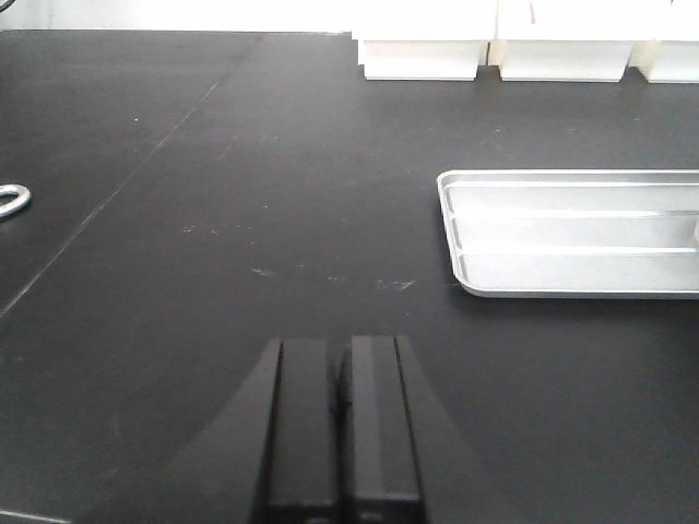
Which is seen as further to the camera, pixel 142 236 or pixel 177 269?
pixel 142 236

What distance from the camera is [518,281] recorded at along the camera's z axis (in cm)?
33.8

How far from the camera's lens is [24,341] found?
0.31 meters

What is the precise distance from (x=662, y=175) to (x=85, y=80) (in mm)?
664

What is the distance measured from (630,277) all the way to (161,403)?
28.3cm

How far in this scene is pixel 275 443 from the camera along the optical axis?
3.30 inches

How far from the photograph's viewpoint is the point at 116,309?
33.1cm

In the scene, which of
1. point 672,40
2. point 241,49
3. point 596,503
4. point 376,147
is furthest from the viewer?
point 241,49

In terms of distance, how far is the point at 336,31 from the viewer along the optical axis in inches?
34.18

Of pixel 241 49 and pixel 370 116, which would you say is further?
pixel 241 49

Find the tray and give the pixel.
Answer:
[568,234]

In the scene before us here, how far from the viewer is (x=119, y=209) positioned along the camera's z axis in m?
0.43

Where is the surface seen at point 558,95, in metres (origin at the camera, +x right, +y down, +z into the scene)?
(0.241, -0.155, 0.591)

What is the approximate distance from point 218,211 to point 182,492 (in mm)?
364

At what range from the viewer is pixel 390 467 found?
3.01 inches

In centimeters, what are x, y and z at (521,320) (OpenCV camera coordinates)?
(10.6, 4.7, 31.0)

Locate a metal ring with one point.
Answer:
(10,200)

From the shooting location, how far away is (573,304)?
0.32 metres

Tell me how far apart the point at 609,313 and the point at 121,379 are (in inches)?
10.77
